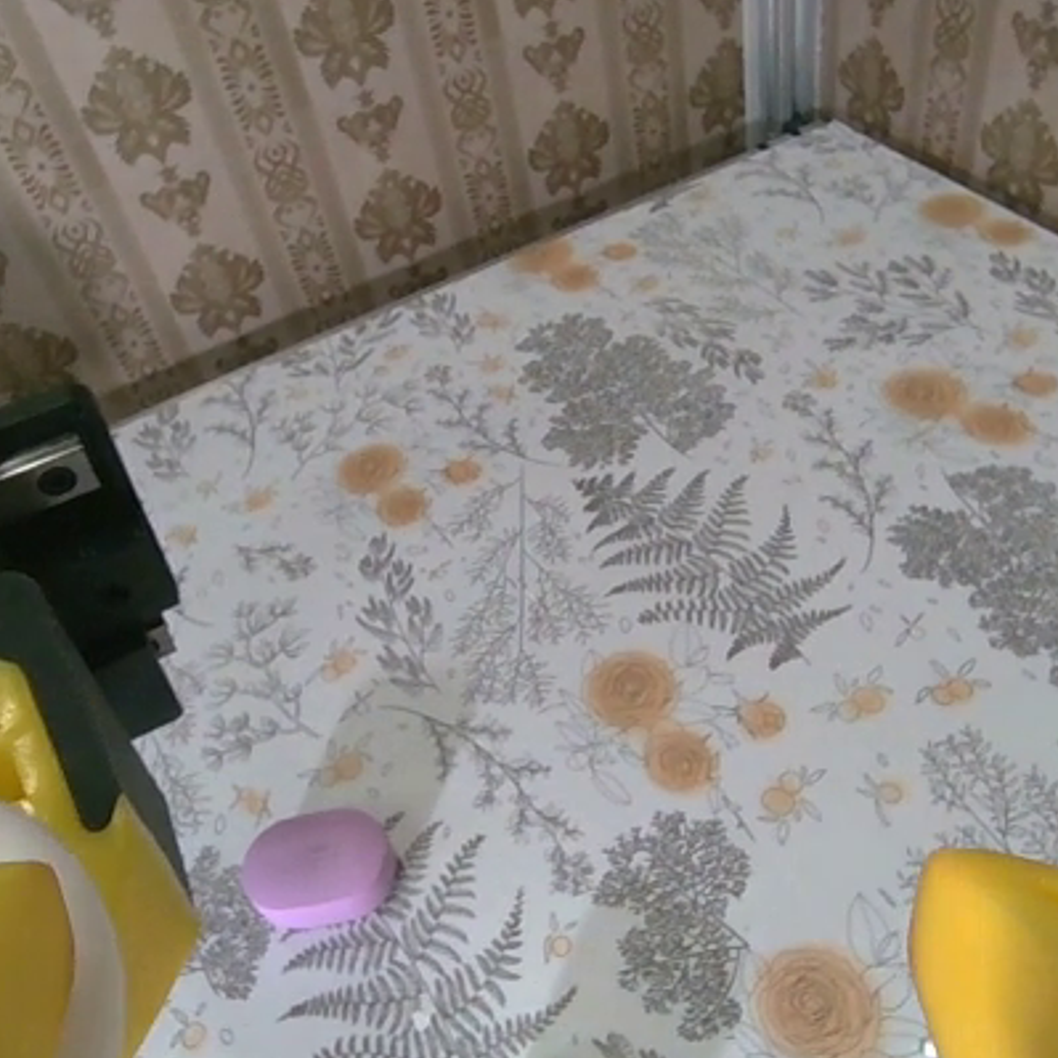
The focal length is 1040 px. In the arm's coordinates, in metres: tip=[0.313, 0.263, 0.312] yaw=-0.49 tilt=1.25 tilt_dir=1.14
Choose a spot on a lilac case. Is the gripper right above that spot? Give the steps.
Lilac case: at (322, 863)
Spot straight below the gripper: below the image
Error right in the image ≈ -0.113 m
Error up in the image ≈ 0.154 m
Image right, in the arm's axes = (cos(yaw), sin(yaw)) = (cos(-0.49), sin(-0.49)) = (0.882, -0.471)
Image up, in the arm's axes = (-sin(yaw), cos(yaw)) = (0.471, 0.882)
Move = error right × image right + error up × image up = -0.113 × (0.882, -0.471) + 0.154 × (0.471, 0.882) = (-0.027, 0.189) m
New position = tip + move = (0.313, 0.263) + (-0.027, 0.189) = (0.286, 0.452) m
Distance to move = √((-0.027)² + 0.189²) = 0.191 m
Lined up (within 0.02 m)? 0.191 ≥ 0.02, so no
